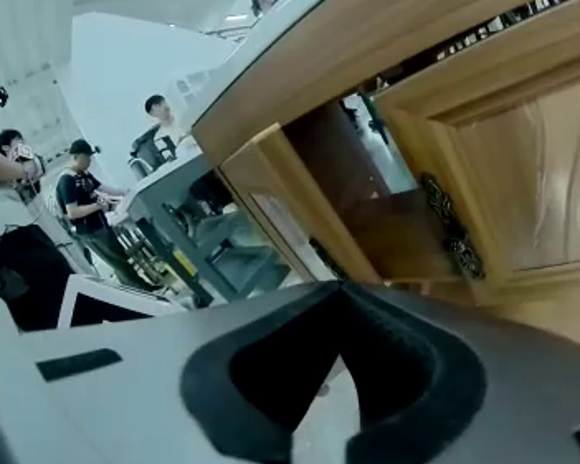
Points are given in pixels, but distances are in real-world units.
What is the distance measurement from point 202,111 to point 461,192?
0.33 meters

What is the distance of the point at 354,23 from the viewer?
0.430 feet

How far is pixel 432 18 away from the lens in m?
0.10

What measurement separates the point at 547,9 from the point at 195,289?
179.2 centimetres

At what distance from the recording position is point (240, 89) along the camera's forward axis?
243 millimetres

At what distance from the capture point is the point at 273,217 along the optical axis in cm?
37.8

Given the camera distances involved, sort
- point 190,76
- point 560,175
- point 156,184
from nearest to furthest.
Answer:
point 560,175
point 156,184
point 190,76

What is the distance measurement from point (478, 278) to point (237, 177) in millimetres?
328

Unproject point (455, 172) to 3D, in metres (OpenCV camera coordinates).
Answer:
(0.130, -0.042, 0.165)

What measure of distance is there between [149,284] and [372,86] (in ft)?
9.17

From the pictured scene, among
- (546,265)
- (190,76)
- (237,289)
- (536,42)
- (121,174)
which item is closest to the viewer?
(536,42)

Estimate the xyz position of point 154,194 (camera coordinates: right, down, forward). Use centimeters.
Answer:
(-51.1, -12.1, 91.3)

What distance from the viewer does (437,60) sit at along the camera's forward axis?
0.12 metres

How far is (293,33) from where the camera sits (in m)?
0.16

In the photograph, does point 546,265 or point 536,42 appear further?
point 546,265

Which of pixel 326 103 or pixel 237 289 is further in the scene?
pixel 237 289

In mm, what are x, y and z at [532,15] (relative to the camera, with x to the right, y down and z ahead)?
(136, -117, 62)

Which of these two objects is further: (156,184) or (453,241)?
(156,184)

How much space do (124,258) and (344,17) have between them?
9.444 feet

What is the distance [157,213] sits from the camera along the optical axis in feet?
3.04

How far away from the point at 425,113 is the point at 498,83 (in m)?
0.06

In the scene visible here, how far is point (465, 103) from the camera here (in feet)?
0.42

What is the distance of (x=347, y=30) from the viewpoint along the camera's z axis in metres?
0.14
